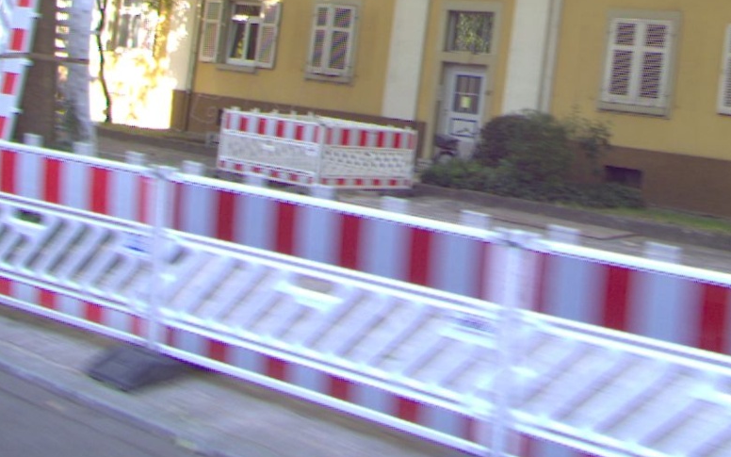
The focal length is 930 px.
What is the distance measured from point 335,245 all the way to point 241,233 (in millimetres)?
600

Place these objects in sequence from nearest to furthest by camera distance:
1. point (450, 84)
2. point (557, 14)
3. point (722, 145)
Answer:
point (722, 145) < point (557, 14) < point (450, 84)

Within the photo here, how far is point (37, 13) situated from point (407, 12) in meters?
12.0

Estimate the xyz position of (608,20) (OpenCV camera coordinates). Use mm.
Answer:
(4740, -3887, 17458)

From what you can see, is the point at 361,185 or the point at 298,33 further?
the point at 298,33

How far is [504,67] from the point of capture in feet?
61.9

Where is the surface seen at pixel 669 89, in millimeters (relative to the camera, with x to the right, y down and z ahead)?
(5684, -2455, 16690)

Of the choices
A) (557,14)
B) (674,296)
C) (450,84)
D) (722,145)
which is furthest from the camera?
(450,84)

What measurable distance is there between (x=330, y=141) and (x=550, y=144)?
3662 millimetres

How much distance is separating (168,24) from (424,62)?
8637 mm

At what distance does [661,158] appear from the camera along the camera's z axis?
55.1 ft

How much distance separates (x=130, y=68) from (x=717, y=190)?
1679 centimetres

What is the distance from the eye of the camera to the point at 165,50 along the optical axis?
84.0 ft

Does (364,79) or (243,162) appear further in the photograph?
(364,79)

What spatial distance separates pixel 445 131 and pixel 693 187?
5.78 meters

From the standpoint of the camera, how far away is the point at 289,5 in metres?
22.8

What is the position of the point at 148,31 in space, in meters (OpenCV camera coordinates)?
(-5.80, -5.16, 25.96)

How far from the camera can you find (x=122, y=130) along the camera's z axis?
23774 millimetres

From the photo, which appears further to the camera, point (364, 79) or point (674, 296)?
point (364, 79)

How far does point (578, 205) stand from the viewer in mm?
15512

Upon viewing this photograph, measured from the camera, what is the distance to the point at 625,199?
632 inches

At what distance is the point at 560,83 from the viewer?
18.2 meters

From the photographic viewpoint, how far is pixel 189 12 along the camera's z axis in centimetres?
2495
